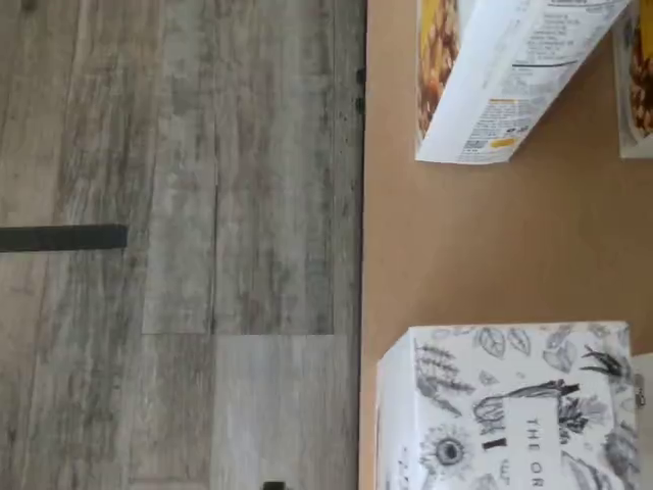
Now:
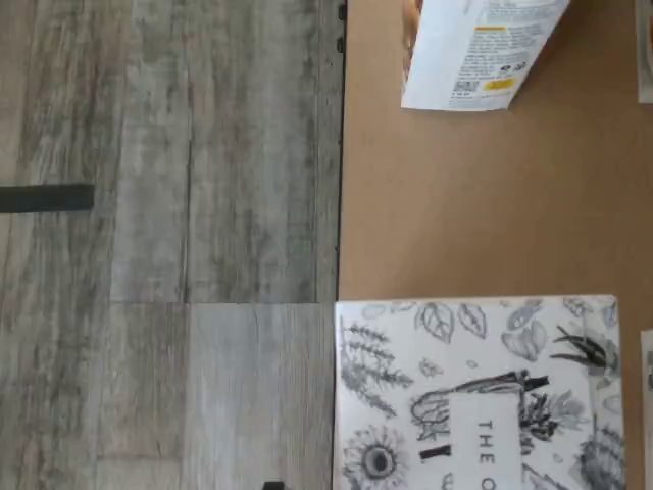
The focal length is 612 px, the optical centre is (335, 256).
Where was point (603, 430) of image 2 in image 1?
[621, 425]
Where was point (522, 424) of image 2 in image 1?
[561, 420]
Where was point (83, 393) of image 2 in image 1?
[115, 419]
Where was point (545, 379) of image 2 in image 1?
[576, 386]
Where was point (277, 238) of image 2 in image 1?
[296, 274]
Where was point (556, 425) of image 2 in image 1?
[586, 421]
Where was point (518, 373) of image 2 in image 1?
[556, 381]
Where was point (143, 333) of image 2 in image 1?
[173, 362]
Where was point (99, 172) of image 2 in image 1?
[132, 213]
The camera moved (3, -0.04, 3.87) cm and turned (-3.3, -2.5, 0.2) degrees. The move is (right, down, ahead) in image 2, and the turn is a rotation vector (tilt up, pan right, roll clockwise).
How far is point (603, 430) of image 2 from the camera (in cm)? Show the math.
In image 1: (621, 425)
Lens distortion: small
Corrected for the turn = (621, 425) rotated by (3.3, 2.5, -0.2) degrees = (650, 390)
Parallax in x = 650 − 603 = 47 px
Pixels from centre = 650 − 335 = 315 px
Depth = (focal length × move right − pixels from centre × move ahead) / parallax = (612 × 3 − 315 × 3.87) / 47 = (1836 − 1219.05) / 47 = 616.95 / 47 = 13.1 cm
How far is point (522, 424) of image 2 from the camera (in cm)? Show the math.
In image 1: (561, 420)
Lens distortion: small
Corrected for the turn = (561, 420) rotated by (3.3, 2.5, -0.2) degrees = (589, 384)
Parallax in x = 589 − 522 = 67 px
Pixels from centre = 589 − 335 = 254 px
Depth = (focal length × move right − pixels from centre × move ahead) / parallax = (612 × 3 − 254 × 3.87) / 67 = (1836 − 982.98) / 67 = 853.02 / 67 = 12.7 cm
